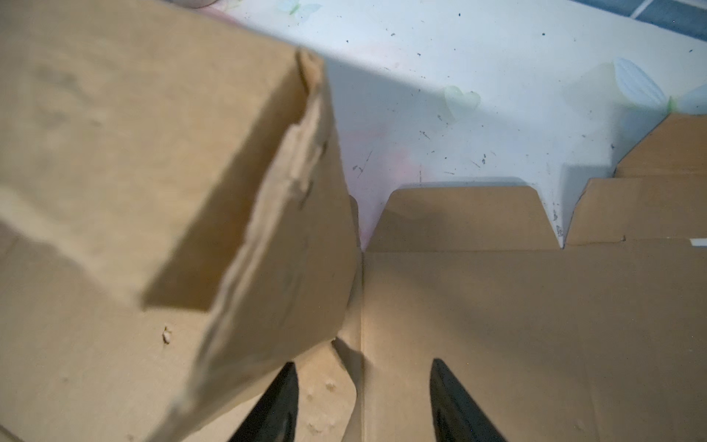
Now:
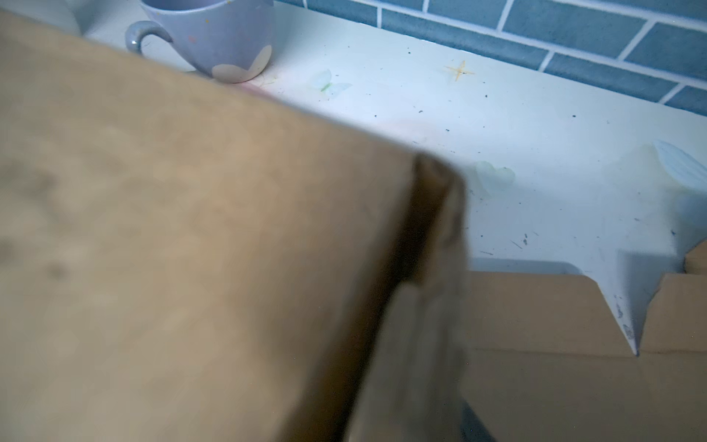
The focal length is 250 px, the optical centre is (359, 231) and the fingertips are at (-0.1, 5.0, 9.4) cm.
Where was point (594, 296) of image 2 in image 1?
[533, 202]
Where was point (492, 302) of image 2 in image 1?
[449, 211]
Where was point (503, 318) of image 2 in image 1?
[457, 223]
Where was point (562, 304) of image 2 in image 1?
[506, 210]
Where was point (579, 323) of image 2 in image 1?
[518, 224]
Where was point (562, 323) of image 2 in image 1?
[504, 225]
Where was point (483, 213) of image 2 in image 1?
[448, 137]
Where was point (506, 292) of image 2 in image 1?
[461, 202]
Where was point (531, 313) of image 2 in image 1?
[480, 218]
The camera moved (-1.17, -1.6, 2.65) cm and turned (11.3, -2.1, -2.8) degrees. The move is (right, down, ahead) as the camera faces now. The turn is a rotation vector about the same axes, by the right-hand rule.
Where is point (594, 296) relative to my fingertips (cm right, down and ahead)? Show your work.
Same point in image 1: (533, 202)
Lens distortion: small
Without the rotation = (533, 202) rotated by (-11.3, 2.1, 2.8) degrees = (547, 260)
Shift in x = 547 - 594 = -47 px
Pixels from centre = 547 - 359 = 188 px
Depth = (focal length * move right - pixels from centre * move ahead) / shift = (250 * (-1.17) - 188 * 2.65) / (-47) = (-292.5 - 498.2) / (-47) = -790.7 / (-47) = 16.8 cm
Right of the camera ≈ 15.8 cm
Down from the camera ≈ 4.1 cm
From the fingertips = (right, down, depth) - fingertips = (15.8, 4.1, 16.8) - (-0.1, 5.0, 9.4) = (15.9, -0.9, 7.4) cm
Between the fingers? no
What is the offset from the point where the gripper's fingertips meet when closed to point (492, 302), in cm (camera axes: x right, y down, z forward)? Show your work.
Same point in image 1: (449, 211)
Lens distortion: small, but non-square pixels can throw off triangulation
Depth ≈ 17.0 cm
Right of the camera ≈ 9.0 cm
Down from the camera ≈ 4.5 cm
From the fingertips = (right, down, depth) - fingertips = (9.0, 4.5, 17.0) - (-0.1, 5.0, 9.4) = (9.1, -0.5, 7.6) cm
Between the fingers? no
